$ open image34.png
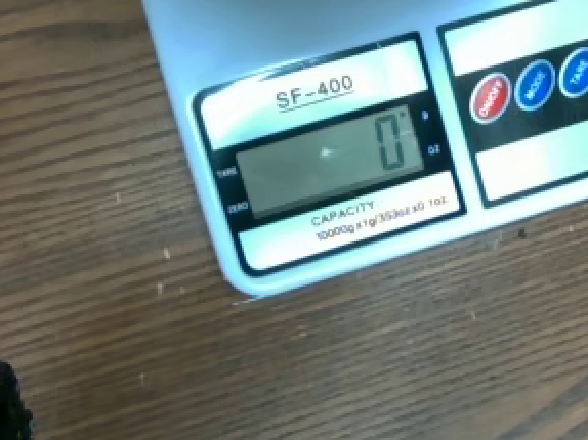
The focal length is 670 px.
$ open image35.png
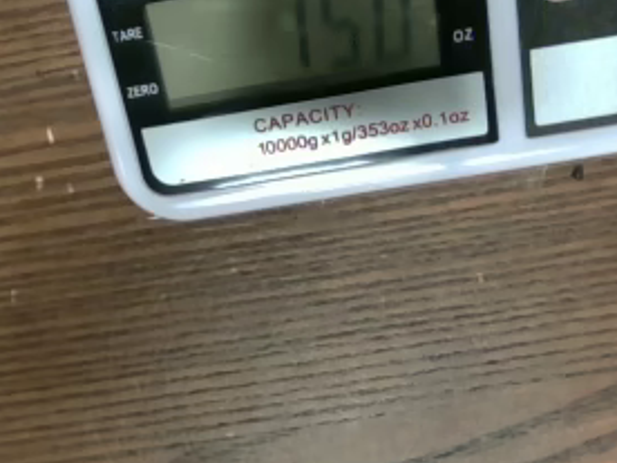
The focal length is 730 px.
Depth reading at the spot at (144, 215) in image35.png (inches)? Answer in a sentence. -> The distance from the camera to the spot at (144, 215) in image35.png is 6 in.
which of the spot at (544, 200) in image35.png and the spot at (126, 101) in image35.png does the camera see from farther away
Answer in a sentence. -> Of the spot at (544, 200) in image35.png and the spot at (126, 101) in image35.png, the one sitting further away is the spot at (544, 200) in image35.png.
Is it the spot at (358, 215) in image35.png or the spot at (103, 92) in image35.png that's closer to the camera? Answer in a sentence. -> Between the spot at (358, 215) in image35.png and the spot at (103, 92) in image35.png, the one closer to the camera is the spot at (103, 92) in image35.png.
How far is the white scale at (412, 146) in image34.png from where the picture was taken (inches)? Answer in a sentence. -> By my estimate, the white scale at (412, 146) in image34.png is 8 in from the camera.
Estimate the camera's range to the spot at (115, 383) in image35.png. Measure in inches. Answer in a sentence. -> The depth of the spot at (115, 383) in image35.png is 7 in.
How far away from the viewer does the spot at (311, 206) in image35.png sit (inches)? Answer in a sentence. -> From the lens, the spot at (311, 206) in image35.png is about 6 in away.
